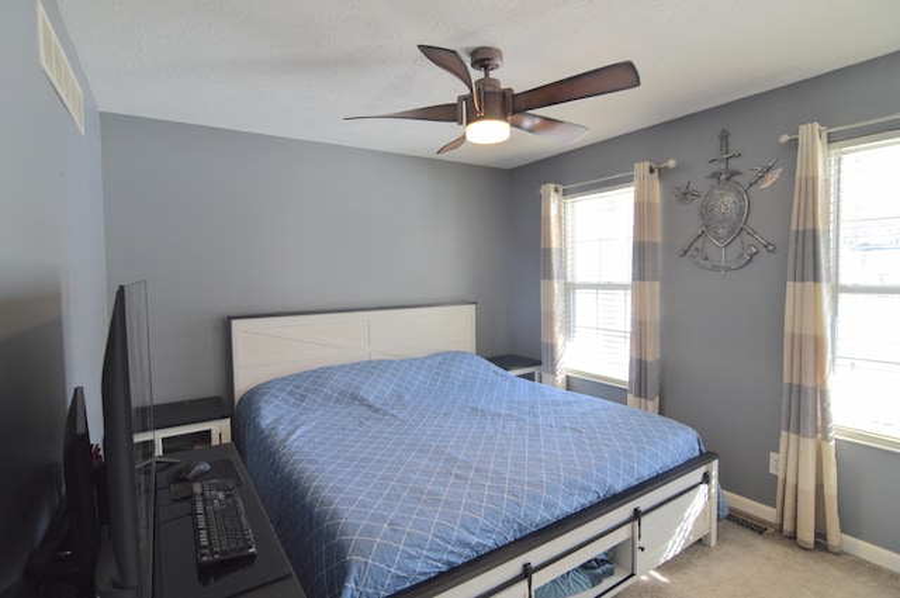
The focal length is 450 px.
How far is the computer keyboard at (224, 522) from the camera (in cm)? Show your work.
Edge pixels: (224, 479), (224, 562)
Real size ≈ 24.7 cm
Size in pixels = 562 − 479 = 83 px
Distance from the camera = focal length × real size / size in pixels = 450 × 24.7 / 83 = 133.9 cm
